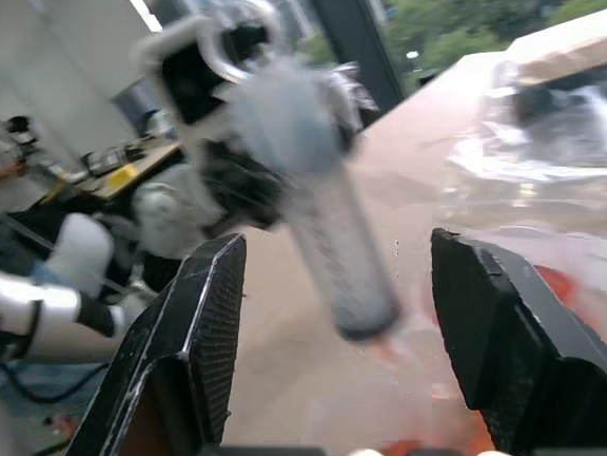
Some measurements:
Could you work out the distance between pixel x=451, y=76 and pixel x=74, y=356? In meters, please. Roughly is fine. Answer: Pixel x=451, y=76 and pixel x=74, y=356 sit about 0.80 m from each other.
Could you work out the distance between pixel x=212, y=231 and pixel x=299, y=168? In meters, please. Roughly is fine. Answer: Pixel x=212, y=231 and pixel x=299, y=168 sit about 0.19 m from each other.
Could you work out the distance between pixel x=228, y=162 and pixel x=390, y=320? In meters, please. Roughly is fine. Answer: Pixel x=228, y=162 and pixel x=390, y=320 sit about 0.11 m from each other.
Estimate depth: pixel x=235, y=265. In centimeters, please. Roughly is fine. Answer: The z-distance from the camera to pixel x=235, y=265 is 9 cm.
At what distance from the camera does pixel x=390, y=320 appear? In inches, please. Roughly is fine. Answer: Measured from the camera, pixel x=390, y=320 is 8 in away.
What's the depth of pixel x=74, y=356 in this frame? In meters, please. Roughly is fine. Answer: Along the camera's viewing axis, pixel x=74, y=356 is 0.36 m out.
